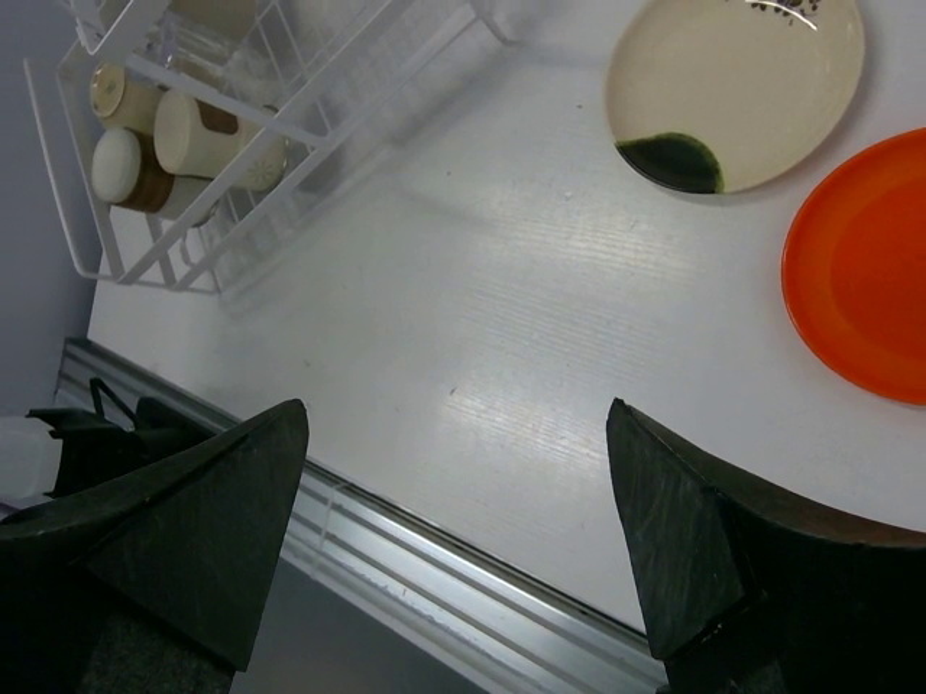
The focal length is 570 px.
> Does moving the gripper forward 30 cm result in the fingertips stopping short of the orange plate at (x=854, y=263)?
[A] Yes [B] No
B
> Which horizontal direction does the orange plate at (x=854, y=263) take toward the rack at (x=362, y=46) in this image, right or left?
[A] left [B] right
A
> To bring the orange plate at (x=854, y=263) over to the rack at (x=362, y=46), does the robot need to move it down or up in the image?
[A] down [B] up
B
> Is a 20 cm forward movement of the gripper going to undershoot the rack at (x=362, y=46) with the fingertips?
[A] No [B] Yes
B
